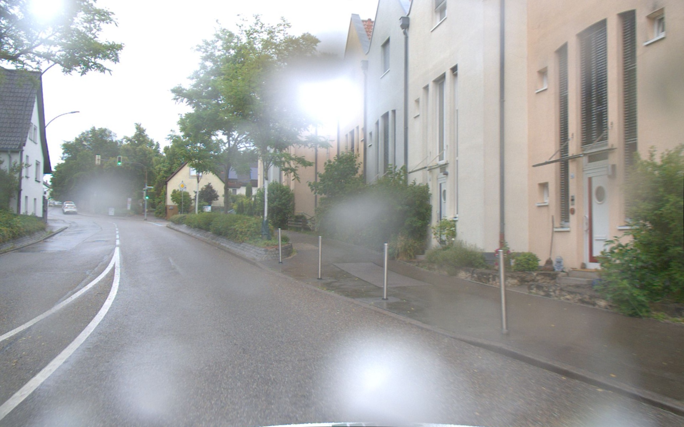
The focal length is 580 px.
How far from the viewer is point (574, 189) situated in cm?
1259

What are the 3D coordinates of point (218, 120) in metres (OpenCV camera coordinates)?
(-5.51, -3.66, 24.48)

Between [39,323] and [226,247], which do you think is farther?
[226,247]

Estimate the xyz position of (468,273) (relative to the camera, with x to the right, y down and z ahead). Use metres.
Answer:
(2.79, 1.39, 13.32)

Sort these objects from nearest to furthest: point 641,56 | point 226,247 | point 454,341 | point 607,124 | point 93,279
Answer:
1. point 454,341
2. point 641,56
3. point 607,124
4. point 93,279
5. point 226,247

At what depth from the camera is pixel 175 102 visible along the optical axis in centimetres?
2717

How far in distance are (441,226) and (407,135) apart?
4.70m

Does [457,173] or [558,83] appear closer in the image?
[558,83]

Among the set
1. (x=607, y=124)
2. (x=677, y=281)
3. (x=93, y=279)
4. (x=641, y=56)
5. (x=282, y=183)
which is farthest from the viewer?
(x=282, y=183)

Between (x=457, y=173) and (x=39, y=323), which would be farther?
(x=457, y=173)

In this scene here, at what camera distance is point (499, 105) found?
46.5 feet

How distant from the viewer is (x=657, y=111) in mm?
10318

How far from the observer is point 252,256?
18.0 meters

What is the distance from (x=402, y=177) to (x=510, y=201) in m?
5.85

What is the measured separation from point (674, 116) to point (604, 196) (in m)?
2.26

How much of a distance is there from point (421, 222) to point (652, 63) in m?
7.75

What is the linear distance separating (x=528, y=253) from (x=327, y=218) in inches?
495

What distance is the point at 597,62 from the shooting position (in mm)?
12237

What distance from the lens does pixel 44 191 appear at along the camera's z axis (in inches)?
1550

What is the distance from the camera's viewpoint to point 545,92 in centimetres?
1368

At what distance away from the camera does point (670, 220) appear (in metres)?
7.82

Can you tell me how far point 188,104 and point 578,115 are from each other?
61.2 ft

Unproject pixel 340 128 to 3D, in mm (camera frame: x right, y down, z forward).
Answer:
(-369, -4020, 29602)
